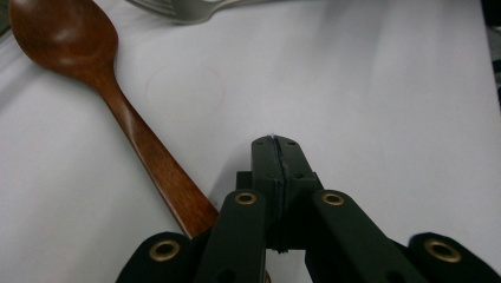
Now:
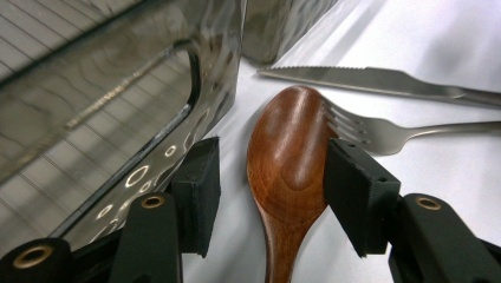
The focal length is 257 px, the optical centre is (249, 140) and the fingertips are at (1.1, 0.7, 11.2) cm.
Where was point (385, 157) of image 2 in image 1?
[198, 25]
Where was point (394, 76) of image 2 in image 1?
out of view
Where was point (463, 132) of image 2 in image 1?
[268, 0]
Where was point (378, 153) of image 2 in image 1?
[188, 22]
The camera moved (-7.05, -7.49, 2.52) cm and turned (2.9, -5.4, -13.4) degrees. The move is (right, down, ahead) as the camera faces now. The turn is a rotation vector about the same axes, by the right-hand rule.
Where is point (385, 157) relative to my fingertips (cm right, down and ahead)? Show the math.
Same point in image 1: (198, 25)
Lens distortion: small
Corrected for the turn = (198, 25) rotated by (-2.9, 5.4, 13.4) degrees = (249, 36)
Disparity in x = 249 - 385 = -136 px
Pixels from centre = 249 - 249 = 0 px
Depth = (focal length * move right - pixels from centre * move ahead) / disparity = (257 * (-7.05) - 0 * 2.52) / (-136) = (-1811.85 - 0) / (-136) = -1811.85 / (-136) = 13.3 cm
Right of the camera = (x - centre x) * depth / focal length = (385 - 249) * 13.3 / 257 = 7.0 cm
Down from the camera = (y - centre y) * depth / focal length = (157 - 140) * 13.3 / 257 = 0.9 cm
From the fingertips = (right, down, depth) - fingertips = (7.0, 0.9, 13.3) - (1.1, 0.7, 11.2) = (5.9, 0.2, 2.1) cm
Would the fingertips close on that exact spot? no
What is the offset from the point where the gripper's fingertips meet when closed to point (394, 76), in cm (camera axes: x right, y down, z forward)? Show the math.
Same point in image 1: out of view, so can't triangulate
Depth by eye: about 15.8 cm
Right of the camera = (x - centre x) * depth / focal length = (394 - 249) * 15.8 / 257 = 8.9 cm
Down from the camera = (y - centre y) * depth / focal length = (76 - 140) * 15.8 / 257 = -3.9 cm
From the fingertips = (right, down, depth) - fingertips = (8.9, -3.9, 15.8) - (1.1, 0.7, 11.2) = (7.8, -4.6, 4.6) cm
Would the fingertips close on that exact spot? no
